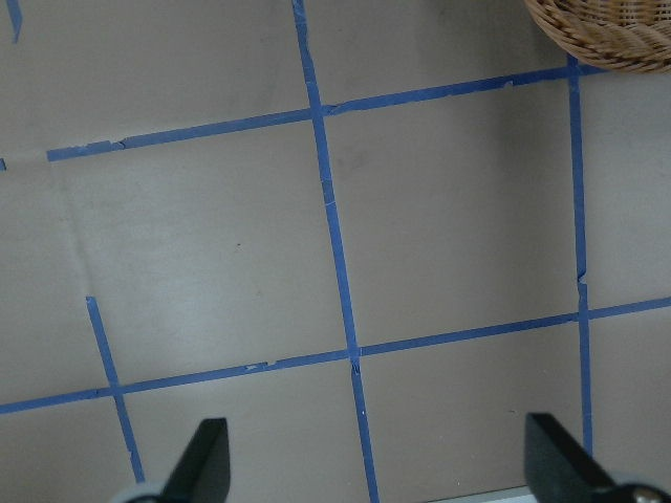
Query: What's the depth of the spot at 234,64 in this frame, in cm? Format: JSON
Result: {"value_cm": 42.5}
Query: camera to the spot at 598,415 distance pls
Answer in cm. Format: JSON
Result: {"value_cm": 51.9}
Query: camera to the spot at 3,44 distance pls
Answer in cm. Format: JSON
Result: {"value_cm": 41.6}
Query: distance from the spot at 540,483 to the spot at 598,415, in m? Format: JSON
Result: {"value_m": 0.458}
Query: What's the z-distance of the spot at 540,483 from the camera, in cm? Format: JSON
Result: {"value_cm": 13.4}
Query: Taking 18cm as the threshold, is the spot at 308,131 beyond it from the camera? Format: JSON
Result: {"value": true}
